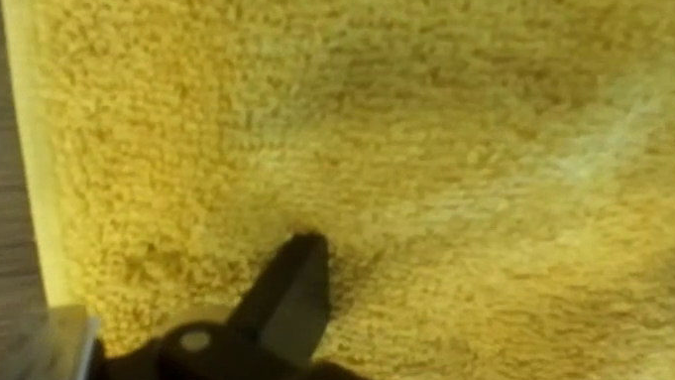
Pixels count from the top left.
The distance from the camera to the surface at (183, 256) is 151 mm.
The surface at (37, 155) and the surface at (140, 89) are 25 mm apart.
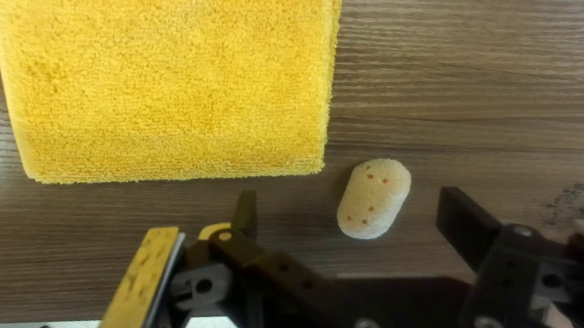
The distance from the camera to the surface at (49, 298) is 258 mm.
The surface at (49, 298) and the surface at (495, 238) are 304 mm apart.
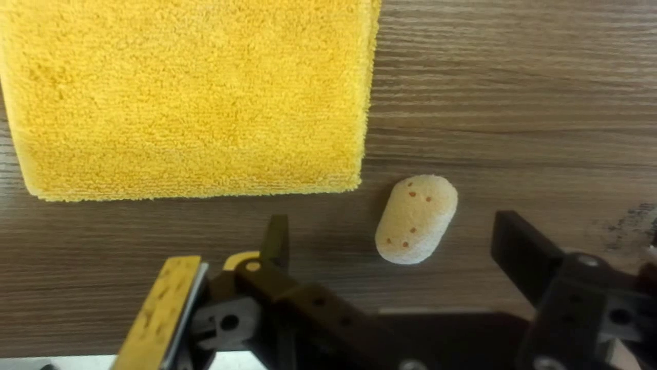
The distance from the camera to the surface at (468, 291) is 282 mm.
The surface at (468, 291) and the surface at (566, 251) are 78 mm apart.
